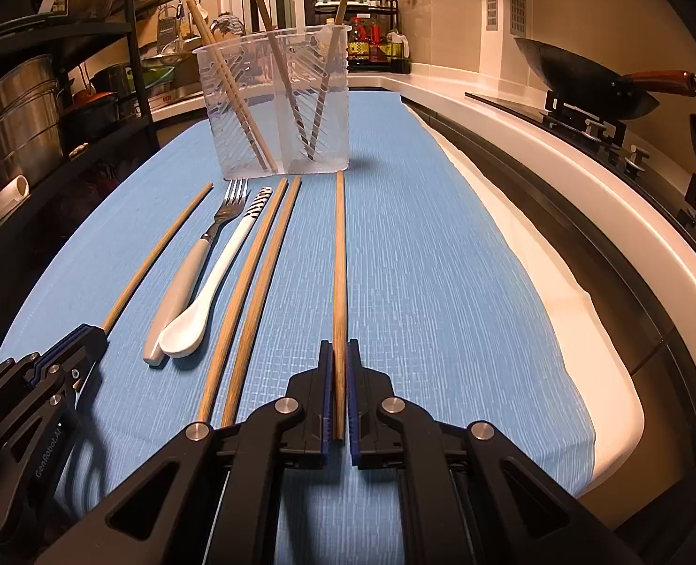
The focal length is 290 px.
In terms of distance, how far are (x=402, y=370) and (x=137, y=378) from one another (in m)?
0.137

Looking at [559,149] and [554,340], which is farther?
[559,149]

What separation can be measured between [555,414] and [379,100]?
2.234ft

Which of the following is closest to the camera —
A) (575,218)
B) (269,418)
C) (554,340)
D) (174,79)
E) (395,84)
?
(269,418)

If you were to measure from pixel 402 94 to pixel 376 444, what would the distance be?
2.543 feet

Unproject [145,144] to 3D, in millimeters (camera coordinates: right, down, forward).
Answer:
(-715, -492, 748)

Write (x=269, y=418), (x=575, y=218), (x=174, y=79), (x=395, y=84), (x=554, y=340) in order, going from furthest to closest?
(x=174, y=79) → (x=395, y=84) → (x=575, y=218) → (x=554, y=340) → (x=269, y=418)

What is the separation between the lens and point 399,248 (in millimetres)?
187

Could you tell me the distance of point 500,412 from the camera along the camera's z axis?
10.5 cm

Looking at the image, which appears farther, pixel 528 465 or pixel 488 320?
pixel 488 320

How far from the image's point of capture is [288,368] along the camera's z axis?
12.7cm

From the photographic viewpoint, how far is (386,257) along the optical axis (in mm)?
182

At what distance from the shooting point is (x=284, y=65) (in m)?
0.204

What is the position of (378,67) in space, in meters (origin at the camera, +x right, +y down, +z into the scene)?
(0.148, -0.977, 1.038)

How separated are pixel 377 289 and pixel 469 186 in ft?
0.572

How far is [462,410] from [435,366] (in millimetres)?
25

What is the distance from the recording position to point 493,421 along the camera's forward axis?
0.103 metres

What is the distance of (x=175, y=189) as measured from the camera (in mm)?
282

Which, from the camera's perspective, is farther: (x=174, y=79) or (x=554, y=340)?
(x=174, y=79)

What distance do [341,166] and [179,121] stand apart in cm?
86.2

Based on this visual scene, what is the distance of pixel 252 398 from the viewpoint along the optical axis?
11.5cm

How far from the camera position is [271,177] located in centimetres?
28.2

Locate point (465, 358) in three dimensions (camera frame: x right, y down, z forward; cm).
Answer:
(5.7, 3.7, 12.7)
